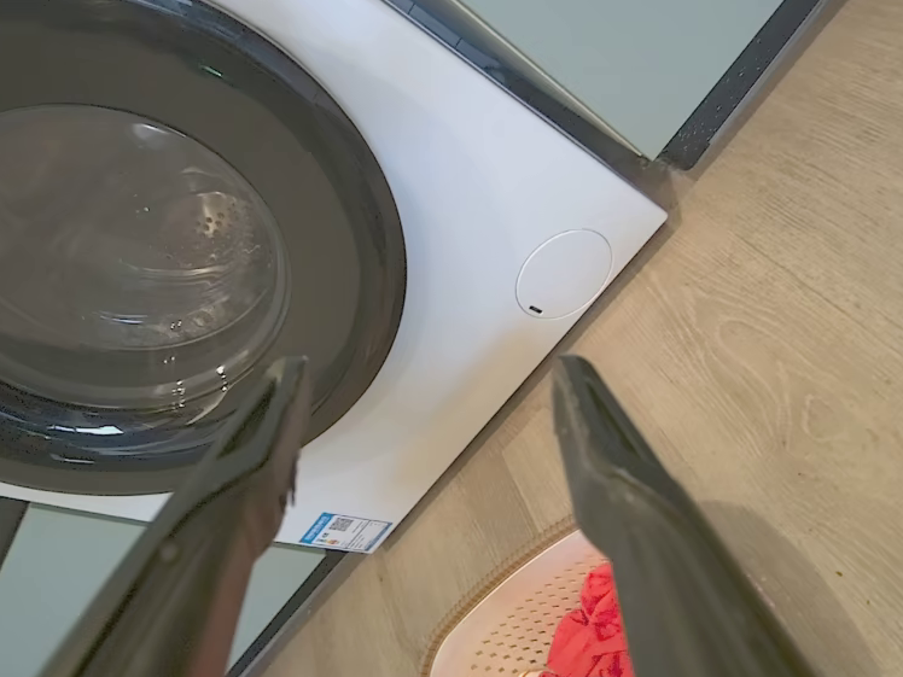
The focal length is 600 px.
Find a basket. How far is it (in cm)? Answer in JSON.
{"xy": [499, 640], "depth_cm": 52.9}
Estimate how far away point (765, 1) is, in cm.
54.9
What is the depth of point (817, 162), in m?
0.557
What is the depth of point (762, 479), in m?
0.488
